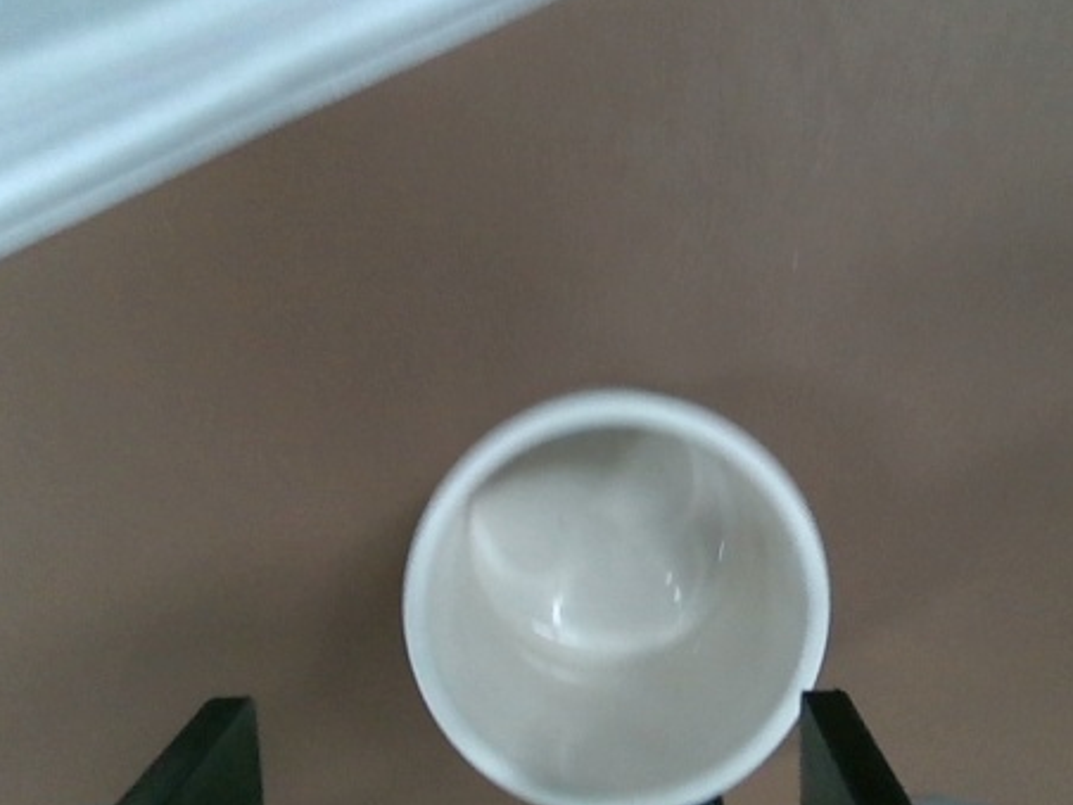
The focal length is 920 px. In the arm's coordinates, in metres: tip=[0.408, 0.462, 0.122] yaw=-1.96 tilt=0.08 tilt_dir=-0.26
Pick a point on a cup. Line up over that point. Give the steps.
Cup: pixel (618, 604)
Where the gripper would land: (559, 550)
Gap right in the image ≈ 0.018 m
Gap up in the image ≈ -0.017 m
Image right, in the arm's axes = (cos(yaw), sin(yaw)) = (cos(-1.96), sin(-1.96)) = (-0.379, -0.925)
Image up, in the arm's axes = (-sin(yaw), cos(yaw)) = (0.925, -0.379)
Move = gap right × image right + gap up × image up = 0.018 × (-0.379, -0.925) + (-0.017) × (0.925, -0.379) = (-0.023, -0.010) m
Target = tip + move = (0.408, 0.462) + (-0.023, -0.010) = (0.385, 0.452) m
Length of the move = √((-0.023)² + (-0.010)²) = 0.025 m
Lined up to begin with (within 0.02 m)? 0.025 ≥ 0.02, so no
